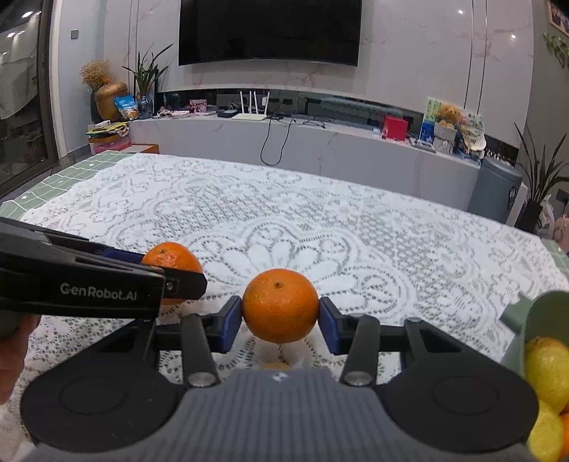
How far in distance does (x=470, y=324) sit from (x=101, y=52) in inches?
123.61

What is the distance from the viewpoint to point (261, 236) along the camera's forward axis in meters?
0.29

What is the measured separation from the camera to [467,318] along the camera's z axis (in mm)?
196

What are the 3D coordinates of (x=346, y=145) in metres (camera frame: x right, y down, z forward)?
(0.363, -0.511, 1.360)

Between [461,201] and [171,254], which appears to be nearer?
[171,254]

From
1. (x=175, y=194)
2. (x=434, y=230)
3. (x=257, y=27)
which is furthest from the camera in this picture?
(x=257, y=27)

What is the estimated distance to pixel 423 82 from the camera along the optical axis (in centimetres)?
122.8

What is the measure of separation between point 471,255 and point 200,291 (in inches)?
12.64

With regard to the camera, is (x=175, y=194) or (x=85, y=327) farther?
(x=175, y=194)

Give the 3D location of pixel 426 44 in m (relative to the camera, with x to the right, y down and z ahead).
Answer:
(0.871, -1.155, 1.081)

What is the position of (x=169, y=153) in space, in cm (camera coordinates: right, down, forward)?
(-80.8, -62.5, 175.5)

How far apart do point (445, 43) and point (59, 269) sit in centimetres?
185.8

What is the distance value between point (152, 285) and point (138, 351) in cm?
4.0

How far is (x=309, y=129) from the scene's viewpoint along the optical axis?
54.31 inches

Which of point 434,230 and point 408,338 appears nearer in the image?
point 408,338

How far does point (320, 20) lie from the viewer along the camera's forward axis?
3.729 feet

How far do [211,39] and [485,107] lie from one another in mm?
1824

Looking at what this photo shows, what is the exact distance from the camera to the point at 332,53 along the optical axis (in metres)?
1.24

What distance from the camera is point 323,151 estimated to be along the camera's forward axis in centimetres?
141.8

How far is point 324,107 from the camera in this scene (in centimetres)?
155.4

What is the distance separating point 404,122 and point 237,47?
1127mm

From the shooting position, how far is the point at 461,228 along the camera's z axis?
337mm

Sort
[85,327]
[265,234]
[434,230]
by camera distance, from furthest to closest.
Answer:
[434,230], [265,234], [85,327]
